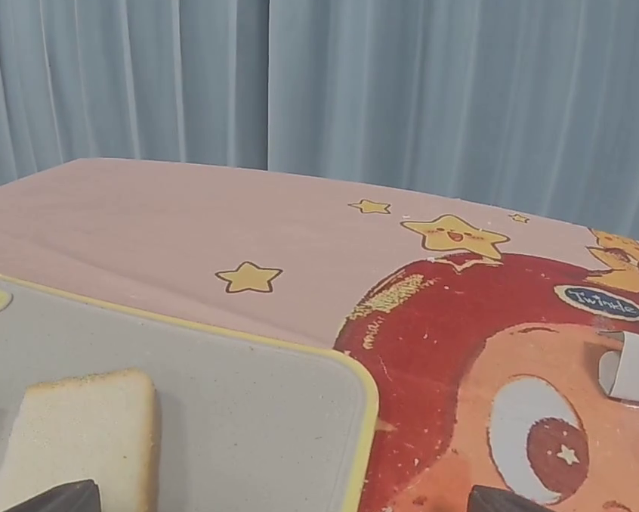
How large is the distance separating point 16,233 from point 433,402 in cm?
33.7

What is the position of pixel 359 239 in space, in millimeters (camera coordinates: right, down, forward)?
(29, -12, 280)

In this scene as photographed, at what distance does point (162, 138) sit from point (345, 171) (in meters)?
0.560

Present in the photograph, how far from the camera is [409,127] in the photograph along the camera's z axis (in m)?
0.858

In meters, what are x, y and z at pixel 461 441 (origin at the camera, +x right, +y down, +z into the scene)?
(0.051, 0.064, 0.125)

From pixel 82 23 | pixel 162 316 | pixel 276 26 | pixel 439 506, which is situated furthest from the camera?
pixel 82 23

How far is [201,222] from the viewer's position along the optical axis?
296 mm

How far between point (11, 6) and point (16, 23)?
73 mm

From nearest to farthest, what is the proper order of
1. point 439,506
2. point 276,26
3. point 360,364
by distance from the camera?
point 439,506 < point 360,364 < point 276,26

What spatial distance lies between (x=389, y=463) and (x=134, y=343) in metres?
0.117

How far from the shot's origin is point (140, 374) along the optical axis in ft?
0.414

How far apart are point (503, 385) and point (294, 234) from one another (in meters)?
0.176

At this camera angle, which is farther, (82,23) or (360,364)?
(82,23)

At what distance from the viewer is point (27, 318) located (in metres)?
0.169

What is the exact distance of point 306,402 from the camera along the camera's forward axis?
135mm

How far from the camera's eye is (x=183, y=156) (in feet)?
3.385

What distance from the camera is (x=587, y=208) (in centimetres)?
74.2

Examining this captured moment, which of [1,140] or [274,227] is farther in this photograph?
[1,140]

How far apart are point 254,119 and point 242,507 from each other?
0.936 meters

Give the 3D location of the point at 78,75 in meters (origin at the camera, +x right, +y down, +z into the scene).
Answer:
(-0.754, -0.600, 1.074)

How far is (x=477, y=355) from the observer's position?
168 millimetres

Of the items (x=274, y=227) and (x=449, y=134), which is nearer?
(x=274, y=227)

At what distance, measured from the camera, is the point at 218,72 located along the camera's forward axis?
91.2cm
